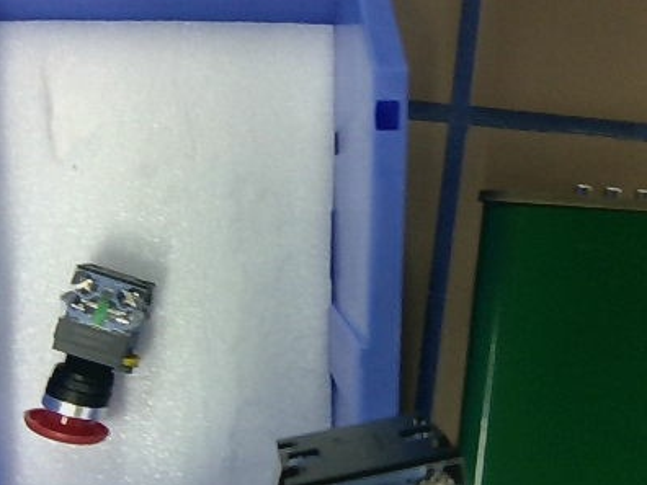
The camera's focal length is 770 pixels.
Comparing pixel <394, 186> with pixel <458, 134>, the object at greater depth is pixel <458, 134>.
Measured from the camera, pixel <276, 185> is 0.369 metres away.
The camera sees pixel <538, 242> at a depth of 0.342 metres.
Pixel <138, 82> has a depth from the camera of 0.365 metres.
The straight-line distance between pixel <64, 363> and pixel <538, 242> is 0.224 metres.
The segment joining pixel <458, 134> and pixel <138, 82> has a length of 0.166 metres.
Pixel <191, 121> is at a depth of 0.366 metres.
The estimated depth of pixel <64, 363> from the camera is 0.350 metres.
